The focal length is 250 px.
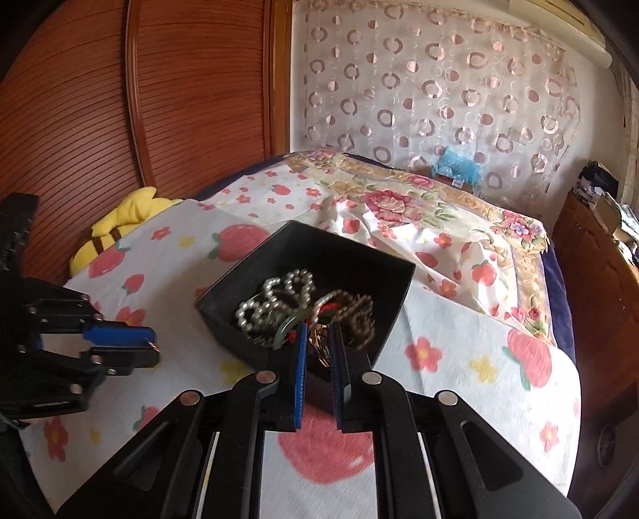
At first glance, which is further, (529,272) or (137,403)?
(529,272)

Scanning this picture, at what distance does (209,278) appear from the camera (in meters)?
0.255

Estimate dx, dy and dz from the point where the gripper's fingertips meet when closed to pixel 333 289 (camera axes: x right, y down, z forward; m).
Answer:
(0.013, -0.017, 0.110)

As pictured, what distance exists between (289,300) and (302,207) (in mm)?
719

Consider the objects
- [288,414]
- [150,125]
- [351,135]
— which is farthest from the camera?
[351,135]

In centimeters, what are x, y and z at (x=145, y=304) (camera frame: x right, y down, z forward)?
(-19.1, 4.0, 22.1)

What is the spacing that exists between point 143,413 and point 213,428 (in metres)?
0.150

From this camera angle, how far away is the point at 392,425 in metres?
0.056

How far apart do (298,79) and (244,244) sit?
2.122 metres

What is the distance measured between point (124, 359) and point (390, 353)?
0.203 metres

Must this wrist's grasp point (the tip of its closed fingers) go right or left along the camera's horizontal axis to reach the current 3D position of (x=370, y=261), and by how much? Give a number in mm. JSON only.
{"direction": "right", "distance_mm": 44}

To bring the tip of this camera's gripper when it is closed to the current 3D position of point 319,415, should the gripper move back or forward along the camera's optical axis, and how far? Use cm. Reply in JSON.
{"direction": "forward", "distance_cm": 2.7}

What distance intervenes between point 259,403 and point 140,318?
0.220 metres

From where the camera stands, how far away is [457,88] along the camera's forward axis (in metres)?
1.168

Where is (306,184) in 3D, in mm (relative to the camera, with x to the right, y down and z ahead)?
(-49, -362, 1011)

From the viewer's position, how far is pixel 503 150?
1249 millimetres

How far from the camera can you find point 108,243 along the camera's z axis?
44.0cm

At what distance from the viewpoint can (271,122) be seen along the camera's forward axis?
1123 mm

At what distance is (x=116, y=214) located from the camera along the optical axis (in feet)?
1.495

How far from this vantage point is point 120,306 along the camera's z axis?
8.48 inches

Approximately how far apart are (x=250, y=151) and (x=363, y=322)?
1179 mm

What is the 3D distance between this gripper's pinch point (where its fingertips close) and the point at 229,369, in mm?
101

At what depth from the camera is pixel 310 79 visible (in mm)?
1635

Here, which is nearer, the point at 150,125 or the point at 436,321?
the point at 436,321

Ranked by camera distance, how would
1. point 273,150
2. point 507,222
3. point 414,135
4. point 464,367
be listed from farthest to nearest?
point 414,135 → point 273,150 → point 507,222 → point 464,367

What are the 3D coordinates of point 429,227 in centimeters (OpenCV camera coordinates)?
(41.1, -15.5, 84.1)

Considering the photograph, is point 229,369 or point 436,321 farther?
point 436,321
